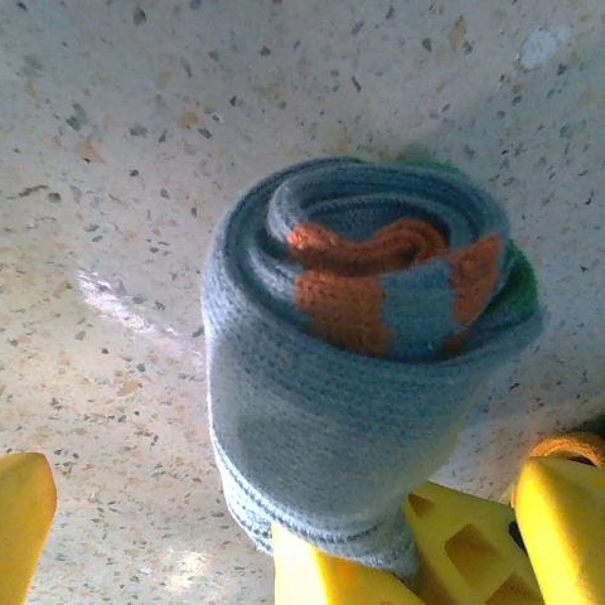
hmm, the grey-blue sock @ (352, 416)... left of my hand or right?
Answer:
right
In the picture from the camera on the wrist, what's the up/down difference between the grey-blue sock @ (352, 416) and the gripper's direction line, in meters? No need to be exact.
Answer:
up by 0.02 meters
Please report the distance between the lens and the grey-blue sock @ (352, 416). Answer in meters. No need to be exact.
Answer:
0.07 meters
